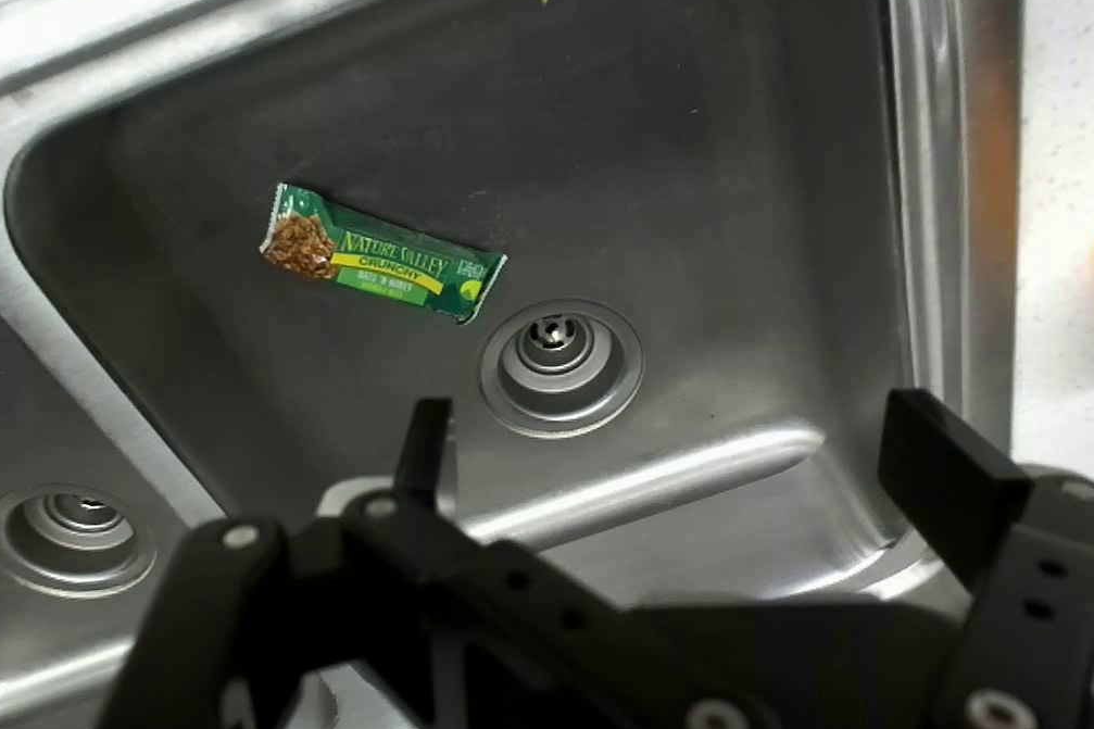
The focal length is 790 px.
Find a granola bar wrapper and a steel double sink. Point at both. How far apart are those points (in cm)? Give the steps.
Granola bar wrapper: at (382, 256), depth ≈ 45.3 cm
Steel double sink: at (92, 386), depth ≈ 35.6 cm
Gap across the image ≈ 13.2 cm
Depth gap = 45.3 - 35.6 = 9.7 cm
Distance = √(gap across the image² + depth gap²) = √(13.2² + 9.7²) = 16.4 cm
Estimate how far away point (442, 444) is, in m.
0.14
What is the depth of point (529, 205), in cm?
47.2
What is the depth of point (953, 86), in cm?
32.2
